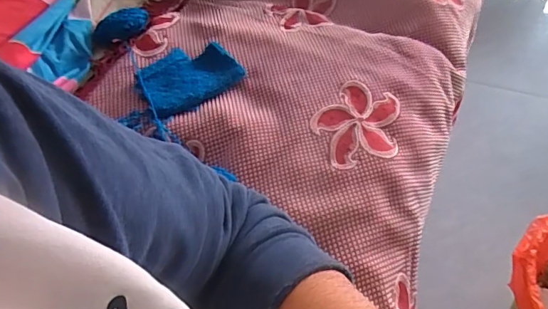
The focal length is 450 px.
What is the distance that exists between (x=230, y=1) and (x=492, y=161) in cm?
74.2

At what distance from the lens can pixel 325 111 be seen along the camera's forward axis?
2.112 feet

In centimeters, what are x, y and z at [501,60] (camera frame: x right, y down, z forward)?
(69.2, -28.5, 130.9)

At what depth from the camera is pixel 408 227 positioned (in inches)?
23.68

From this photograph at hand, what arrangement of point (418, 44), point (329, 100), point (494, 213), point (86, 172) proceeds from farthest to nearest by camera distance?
point (494, 213) → point (418, 44) → point (329, 100) → point (86, 172)

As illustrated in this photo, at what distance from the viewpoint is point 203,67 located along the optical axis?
694mm

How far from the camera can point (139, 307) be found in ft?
0.62

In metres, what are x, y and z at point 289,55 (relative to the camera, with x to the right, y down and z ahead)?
(0.025, -0.160, 0.720)

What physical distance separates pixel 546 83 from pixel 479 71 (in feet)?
0.71

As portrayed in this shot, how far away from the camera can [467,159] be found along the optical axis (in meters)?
1.08

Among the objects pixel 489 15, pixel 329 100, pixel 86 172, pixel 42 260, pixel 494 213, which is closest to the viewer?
pixel 42 260

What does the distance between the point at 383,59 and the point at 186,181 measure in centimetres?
54.6

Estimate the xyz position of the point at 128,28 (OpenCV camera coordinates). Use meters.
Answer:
(-0.247, -0.216, 0.780)

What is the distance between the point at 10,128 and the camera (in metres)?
0.16

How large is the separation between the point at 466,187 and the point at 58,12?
0.93m

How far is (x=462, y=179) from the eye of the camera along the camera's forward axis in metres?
1.06

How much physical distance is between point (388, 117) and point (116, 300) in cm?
53.5

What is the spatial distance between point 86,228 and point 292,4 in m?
0.74

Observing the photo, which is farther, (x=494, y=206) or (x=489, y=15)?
(x=489, y=15)

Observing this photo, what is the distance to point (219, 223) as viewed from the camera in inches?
10.21

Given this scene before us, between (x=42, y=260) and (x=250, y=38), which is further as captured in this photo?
(x=250, y=38)

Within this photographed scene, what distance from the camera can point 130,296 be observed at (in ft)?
0.60

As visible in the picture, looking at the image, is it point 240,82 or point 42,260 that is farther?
point 240,82
